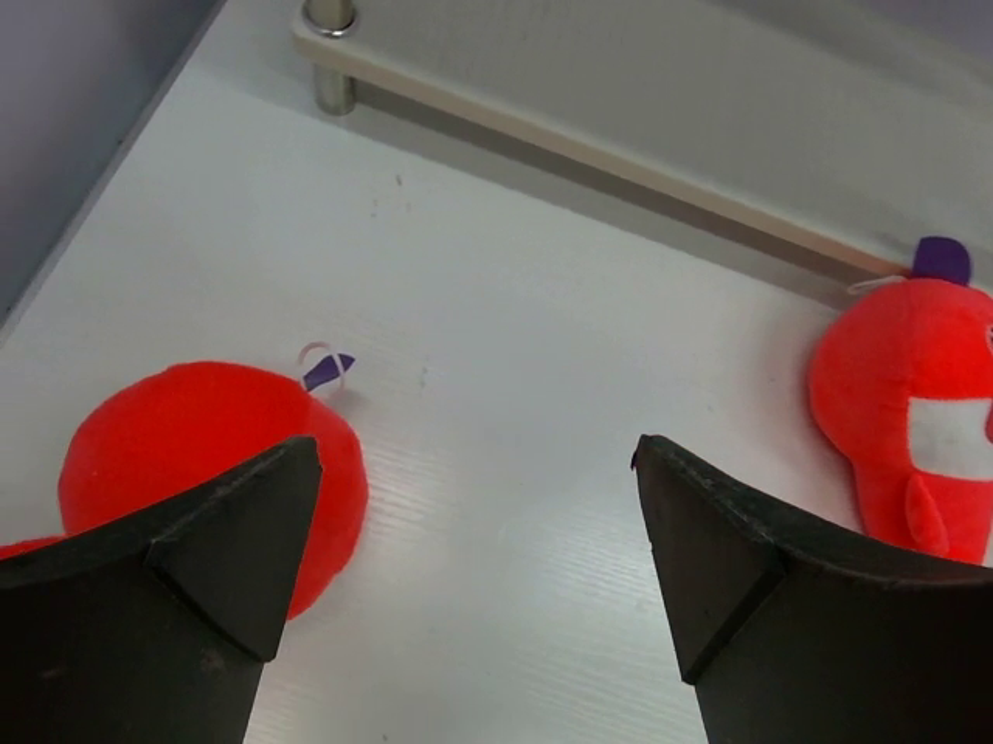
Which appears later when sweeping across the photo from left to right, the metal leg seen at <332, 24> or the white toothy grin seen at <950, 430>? The white toothy grin
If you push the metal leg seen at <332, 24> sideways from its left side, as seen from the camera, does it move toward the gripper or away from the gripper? Toward the gripper
